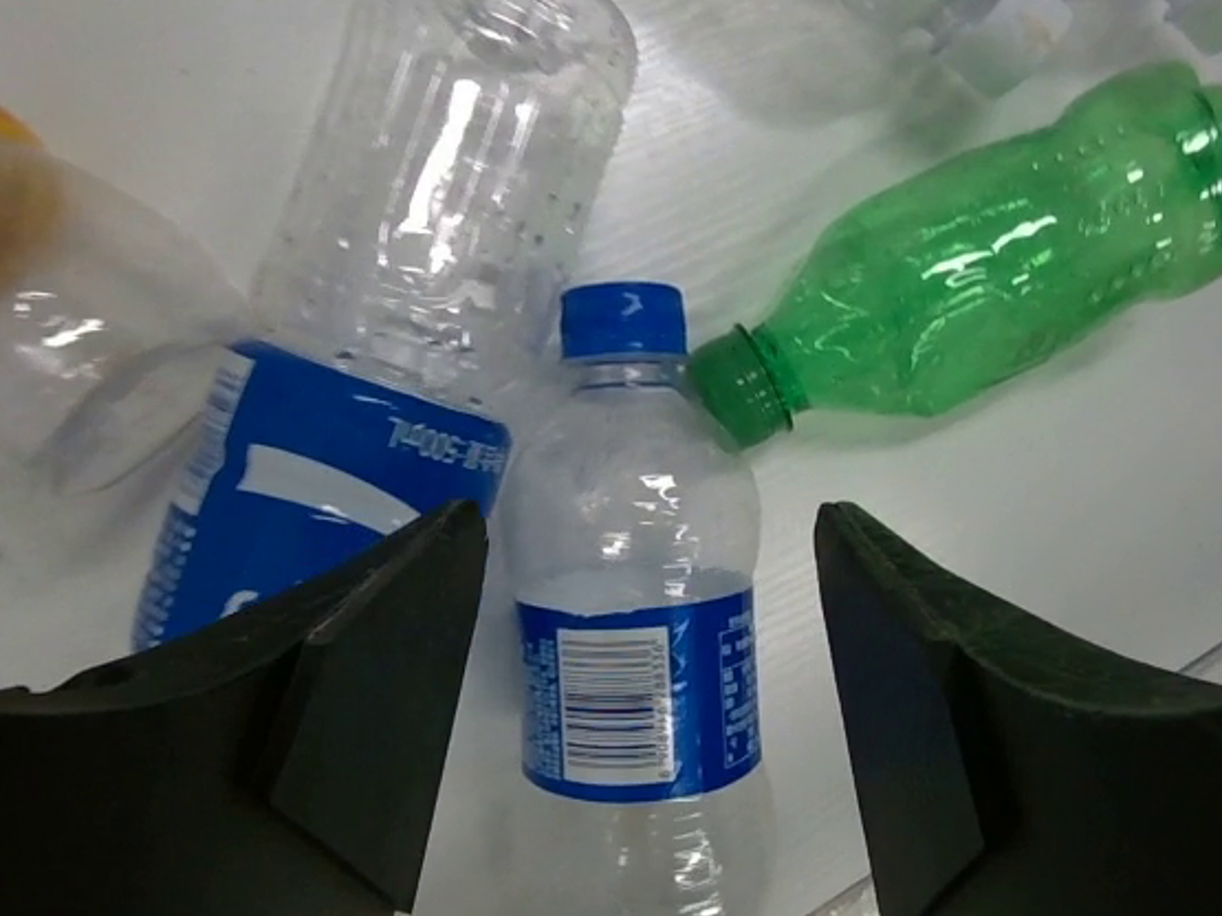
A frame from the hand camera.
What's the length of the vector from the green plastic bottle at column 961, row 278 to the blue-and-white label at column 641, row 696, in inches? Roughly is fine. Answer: It comes to 5 inches.
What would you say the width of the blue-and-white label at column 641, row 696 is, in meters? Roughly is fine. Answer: The blue-and-white label at column 641, row 696: about 0.05 meters.
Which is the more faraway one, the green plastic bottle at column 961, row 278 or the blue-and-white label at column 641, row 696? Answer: It would be the green plastic bottle.
